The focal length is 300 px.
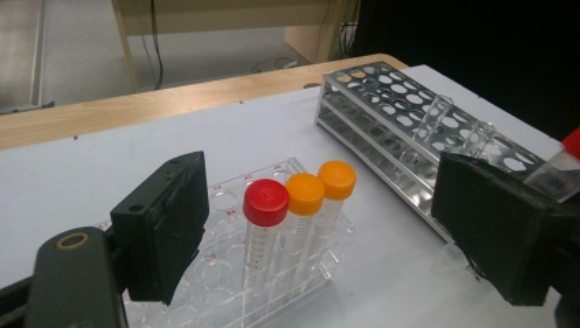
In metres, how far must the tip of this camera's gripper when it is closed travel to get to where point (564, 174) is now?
0.104

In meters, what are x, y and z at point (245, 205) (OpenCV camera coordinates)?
(-0.020, 0.019, 0.135)

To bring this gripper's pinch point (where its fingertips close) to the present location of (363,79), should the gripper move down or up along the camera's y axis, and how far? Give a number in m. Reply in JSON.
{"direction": "up", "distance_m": 0.101}

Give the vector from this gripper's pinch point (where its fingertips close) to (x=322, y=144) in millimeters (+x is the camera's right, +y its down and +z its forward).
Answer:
(30, -27, 259)

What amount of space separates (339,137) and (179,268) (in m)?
0.307

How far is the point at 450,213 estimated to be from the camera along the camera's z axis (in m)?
0.092

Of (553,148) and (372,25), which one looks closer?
(553,148)

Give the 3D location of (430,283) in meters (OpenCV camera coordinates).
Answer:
(0.120, 0.102, 0.252)

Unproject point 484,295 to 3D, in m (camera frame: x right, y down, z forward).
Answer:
(0.166, 0.112, 0.250)

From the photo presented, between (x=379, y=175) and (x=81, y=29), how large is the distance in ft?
8.518

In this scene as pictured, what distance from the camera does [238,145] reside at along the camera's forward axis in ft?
1.150

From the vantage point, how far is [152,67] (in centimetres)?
179.8

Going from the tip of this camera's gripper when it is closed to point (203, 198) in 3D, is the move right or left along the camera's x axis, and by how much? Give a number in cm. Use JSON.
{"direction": "left", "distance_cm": 3.7}

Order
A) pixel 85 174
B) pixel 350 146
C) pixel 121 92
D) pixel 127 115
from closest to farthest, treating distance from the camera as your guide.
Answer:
pixel 85 174
pixel 350 146
pixel 127 115
pixel 121 92

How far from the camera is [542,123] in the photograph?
0.909 metres

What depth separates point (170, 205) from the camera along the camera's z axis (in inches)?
2.79

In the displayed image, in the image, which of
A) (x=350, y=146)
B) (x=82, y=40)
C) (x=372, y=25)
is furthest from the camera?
(x=82, y=40)

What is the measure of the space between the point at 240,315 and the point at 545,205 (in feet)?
0.624

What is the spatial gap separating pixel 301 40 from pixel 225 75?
0.624m

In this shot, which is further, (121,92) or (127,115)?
(121,92)

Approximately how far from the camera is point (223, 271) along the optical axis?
16.7 centimetres

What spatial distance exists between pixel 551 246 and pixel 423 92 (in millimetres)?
317

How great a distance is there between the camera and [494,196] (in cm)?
7.6

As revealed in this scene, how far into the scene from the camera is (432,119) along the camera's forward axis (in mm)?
263

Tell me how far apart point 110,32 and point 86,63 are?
51.2 centimetres

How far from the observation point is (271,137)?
1.206 feet

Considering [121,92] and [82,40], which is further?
[82,40]
